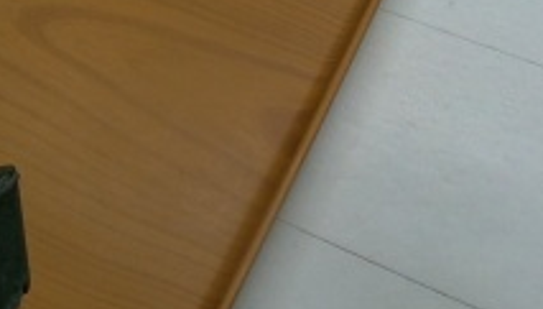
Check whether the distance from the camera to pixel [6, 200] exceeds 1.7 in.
yes
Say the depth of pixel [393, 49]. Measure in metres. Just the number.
0.195
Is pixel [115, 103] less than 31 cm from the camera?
yes
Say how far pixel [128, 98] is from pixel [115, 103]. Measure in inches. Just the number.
0.2
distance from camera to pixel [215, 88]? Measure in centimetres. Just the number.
18.4
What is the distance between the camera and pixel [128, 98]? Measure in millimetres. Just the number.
181
